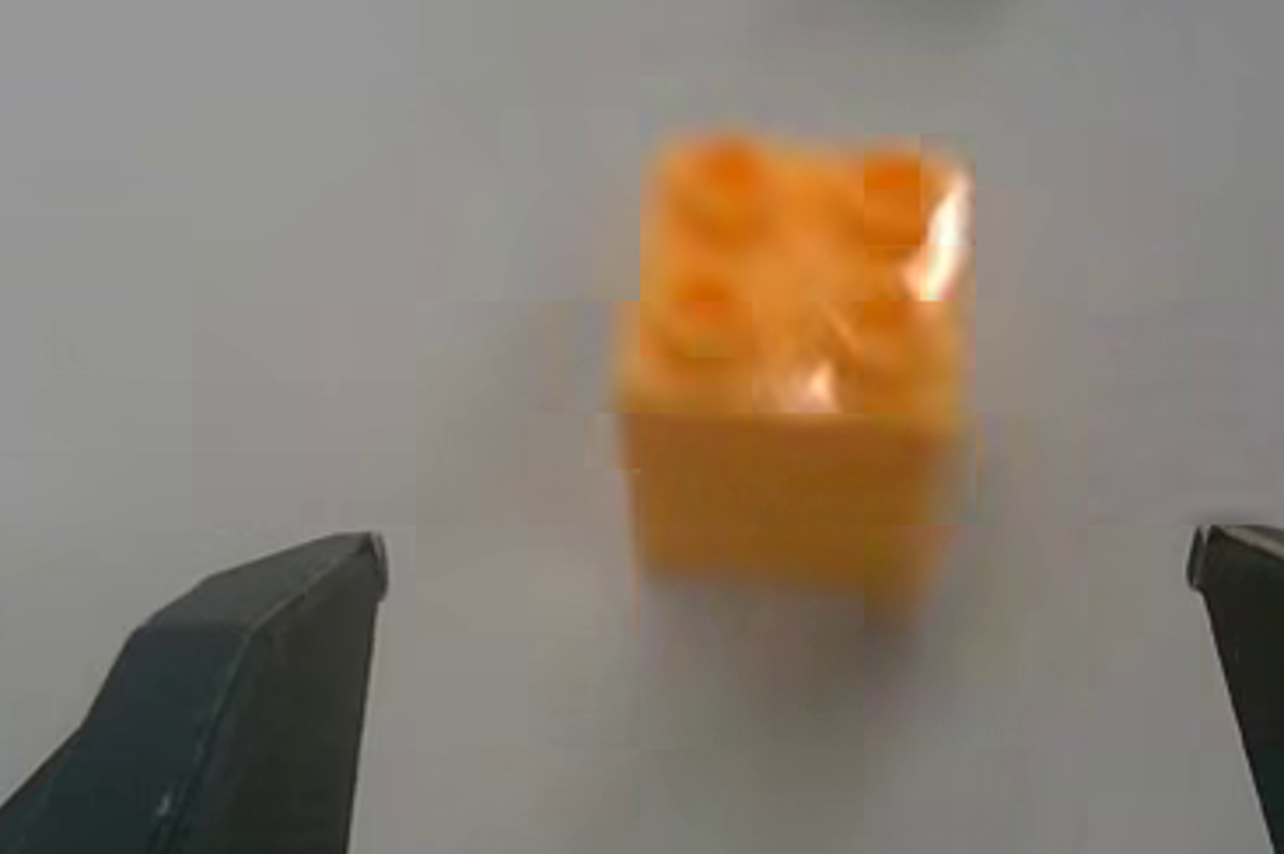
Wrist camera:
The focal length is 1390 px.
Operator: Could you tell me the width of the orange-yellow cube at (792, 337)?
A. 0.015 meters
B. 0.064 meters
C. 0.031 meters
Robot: C. 0.031 meters
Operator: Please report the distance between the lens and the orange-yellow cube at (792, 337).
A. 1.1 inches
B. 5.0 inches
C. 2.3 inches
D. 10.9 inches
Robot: B. 5.0 inches
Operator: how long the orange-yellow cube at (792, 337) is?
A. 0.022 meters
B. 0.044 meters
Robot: B. 0.044 meters
